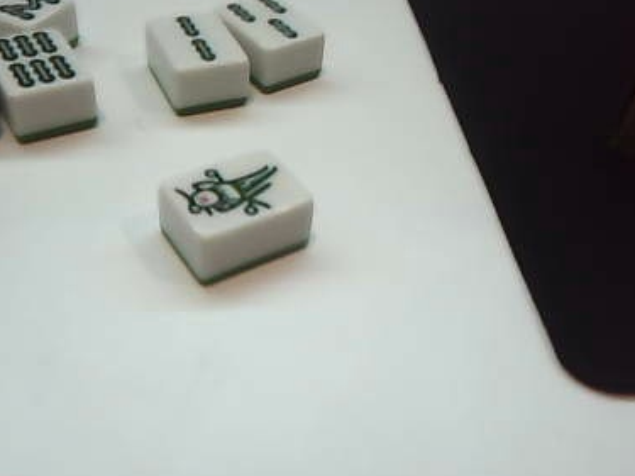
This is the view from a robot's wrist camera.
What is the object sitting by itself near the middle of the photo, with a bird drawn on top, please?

A mahjong tile

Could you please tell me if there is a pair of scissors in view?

No, there isn't.

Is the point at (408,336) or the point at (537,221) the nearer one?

The point at (408,336).

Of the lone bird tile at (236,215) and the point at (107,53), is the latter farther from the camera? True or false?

True.

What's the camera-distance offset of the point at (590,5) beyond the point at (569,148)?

~9.9 cm.

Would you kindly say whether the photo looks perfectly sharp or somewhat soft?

Somewhat soft

